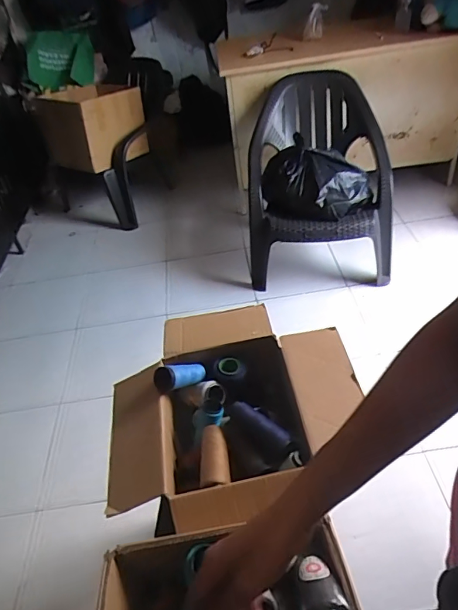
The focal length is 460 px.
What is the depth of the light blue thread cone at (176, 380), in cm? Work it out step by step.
Endpoints: (153, 383), (204, 367)
Actual span ~ 9.7 cm
Apparent span = sqrt((204 - 153)**2 + (383 - 367)**2) = 53 px
Distance = focal length * actual span / apparent span = 460 * 9.7 / 53 = 84.2 cm
